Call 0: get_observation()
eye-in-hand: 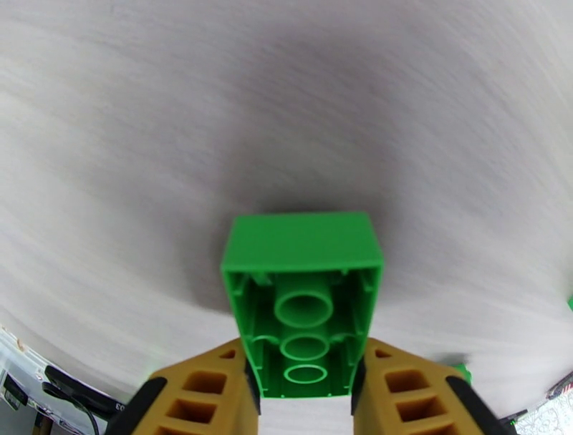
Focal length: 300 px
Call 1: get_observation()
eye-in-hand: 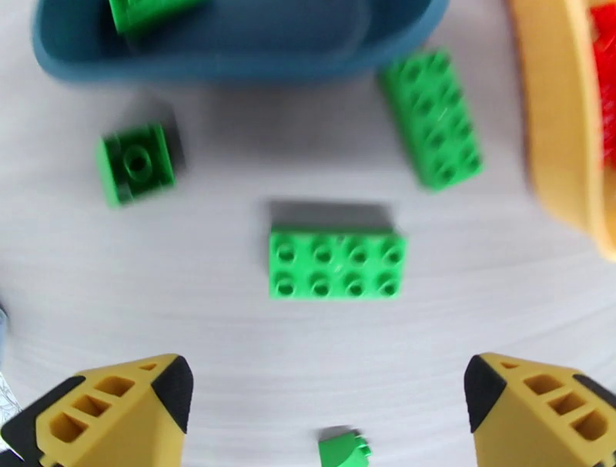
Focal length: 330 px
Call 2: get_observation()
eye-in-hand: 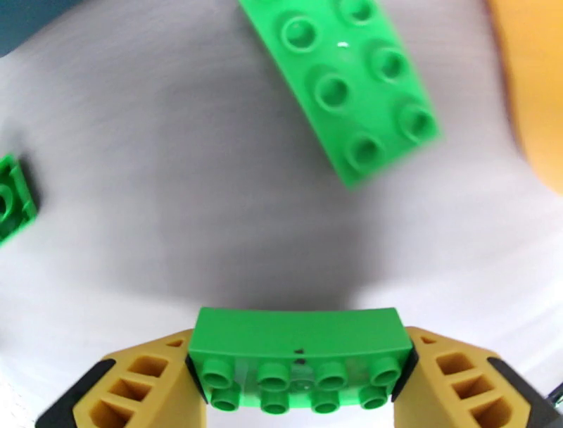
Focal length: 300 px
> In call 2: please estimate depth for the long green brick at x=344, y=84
6.5 cm
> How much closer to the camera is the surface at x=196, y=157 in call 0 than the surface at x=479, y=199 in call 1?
9.4 cm
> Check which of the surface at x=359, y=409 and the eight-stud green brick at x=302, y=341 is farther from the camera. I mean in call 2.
The surface at x=359, y=409
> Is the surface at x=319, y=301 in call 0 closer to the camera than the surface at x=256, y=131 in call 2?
Yes
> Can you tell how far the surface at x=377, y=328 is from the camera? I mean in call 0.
10.7 cm
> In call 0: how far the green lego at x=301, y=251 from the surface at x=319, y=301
1.5 cm
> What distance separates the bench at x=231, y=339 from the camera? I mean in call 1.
16.9 cm
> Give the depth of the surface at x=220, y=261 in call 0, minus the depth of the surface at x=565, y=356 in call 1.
-12.8 cm
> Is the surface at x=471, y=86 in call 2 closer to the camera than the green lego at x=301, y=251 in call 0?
No
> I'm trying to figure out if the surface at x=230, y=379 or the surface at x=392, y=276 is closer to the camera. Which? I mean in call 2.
The surface at x=230, y=379
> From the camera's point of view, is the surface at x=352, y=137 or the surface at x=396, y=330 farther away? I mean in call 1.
The surface at x=396, y=330
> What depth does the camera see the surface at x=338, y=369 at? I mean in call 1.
18.1 cm
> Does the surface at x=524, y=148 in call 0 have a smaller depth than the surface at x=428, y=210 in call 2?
Yes
